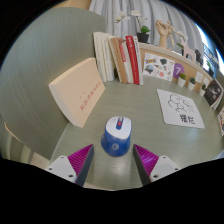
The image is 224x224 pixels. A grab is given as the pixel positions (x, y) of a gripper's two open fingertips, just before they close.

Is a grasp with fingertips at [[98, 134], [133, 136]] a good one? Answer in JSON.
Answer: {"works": true}

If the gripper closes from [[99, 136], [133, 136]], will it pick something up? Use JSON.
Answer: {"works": true}

